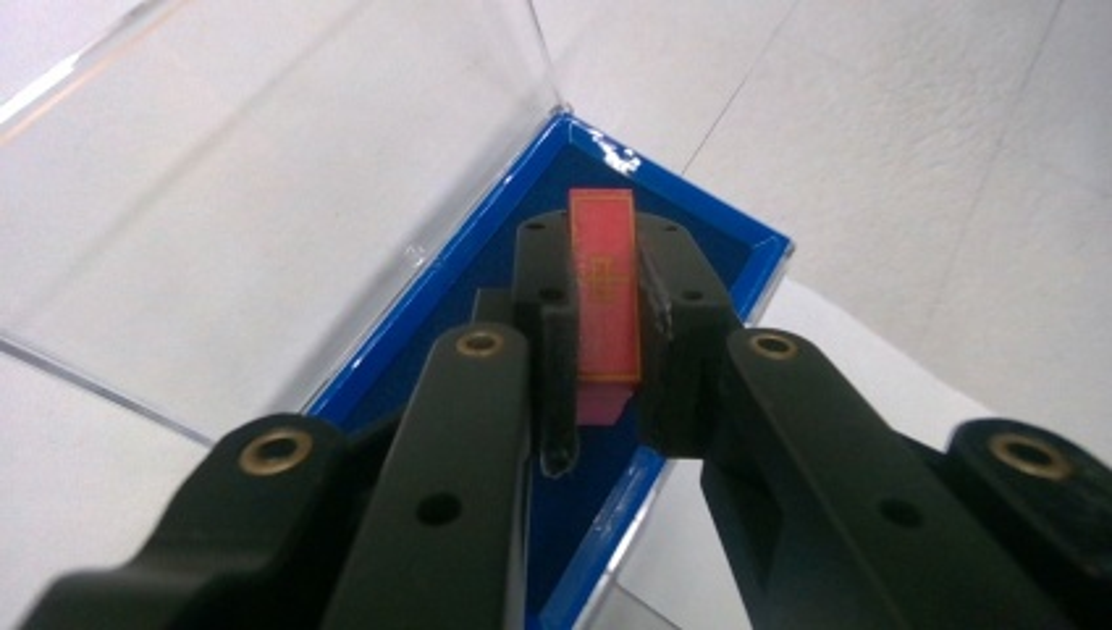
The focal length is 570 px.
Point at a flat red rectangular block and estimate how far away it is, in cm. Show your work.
Location: (604, 282)
Endpoints: (600, 191), (612, 422)
Size in pixels = √((612 − 600)² + (422 − 191)²) = 231 px
Actual size ≈ 4.4 cm
Depth = focal length × actual size / size in pixels = 570 × 4.4 / 231 = 10.9 cm
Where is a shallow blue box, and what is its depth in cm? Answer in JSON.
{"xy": [738, 266], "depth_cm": 16.7}
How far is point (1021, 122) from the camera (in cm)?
21.4
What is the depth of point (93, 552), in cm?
14.4
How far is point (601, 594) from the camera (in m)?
0.145
